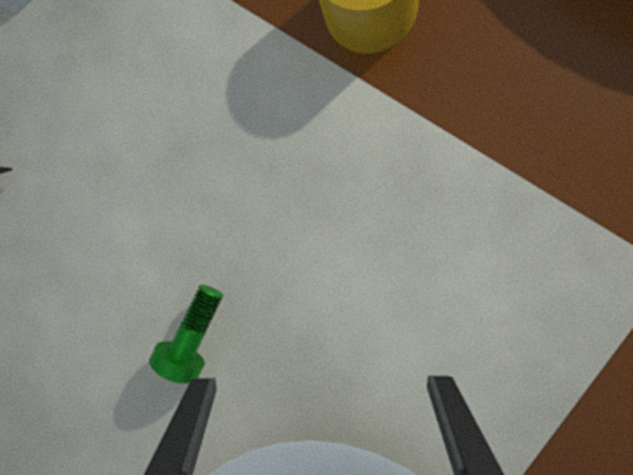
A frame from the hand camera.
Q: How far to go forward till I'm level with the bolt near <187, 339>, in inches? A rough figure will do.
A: 2
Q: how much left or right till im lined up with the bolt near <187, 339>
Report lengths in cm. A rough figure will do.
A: 6 left
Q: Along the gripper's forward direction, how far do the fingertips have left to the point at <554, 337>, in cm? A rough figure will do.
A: 4
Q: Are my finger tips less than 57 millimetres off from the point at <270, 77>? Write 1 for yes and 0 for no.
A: 0
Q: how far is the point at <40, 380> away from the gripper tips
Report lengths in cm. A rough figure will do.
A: 16
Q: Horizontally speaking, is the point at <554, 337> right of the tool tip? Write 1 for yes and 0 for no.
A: 1
